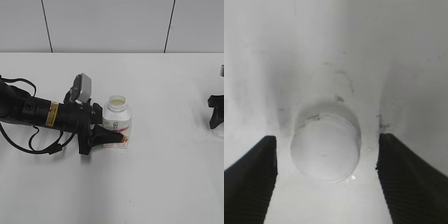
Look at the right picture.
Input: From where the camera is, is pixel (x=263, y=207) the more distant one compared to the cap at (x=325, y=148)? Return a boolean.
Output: false
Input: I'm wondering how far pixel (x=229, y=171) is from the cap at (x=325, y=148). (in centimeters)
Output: 5.4 cm
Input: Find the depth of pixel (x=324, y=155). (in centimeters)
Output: 12.7 cm
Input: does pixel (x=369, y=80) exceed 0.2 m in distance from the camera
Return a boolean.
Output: false
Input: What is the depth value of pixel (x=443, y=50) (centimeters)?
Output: 10.3 cm
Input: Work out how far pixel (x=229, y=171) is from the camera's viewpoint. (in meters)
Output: 0.084 m
